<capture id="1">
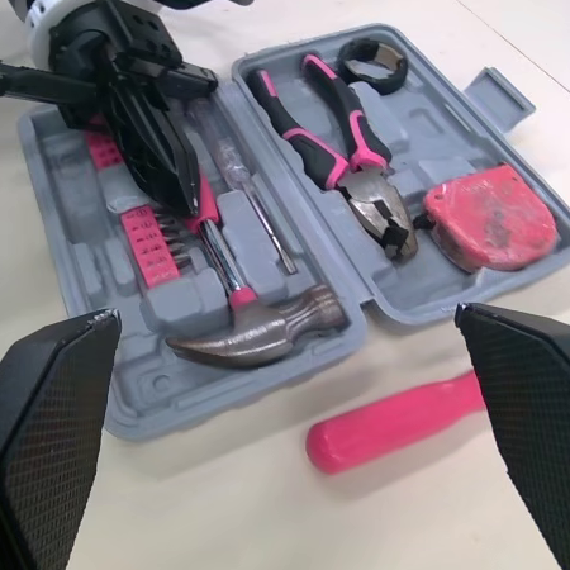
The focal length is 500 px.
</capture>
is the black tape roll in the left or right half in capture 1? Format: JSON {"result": "right"}
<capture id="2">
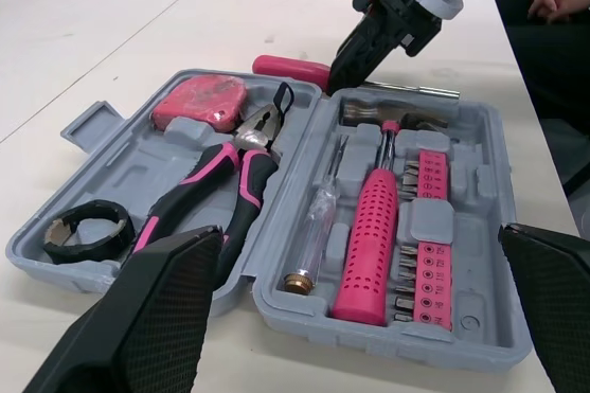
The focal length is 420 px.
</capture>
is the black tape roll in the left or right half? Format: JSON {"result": "left"}
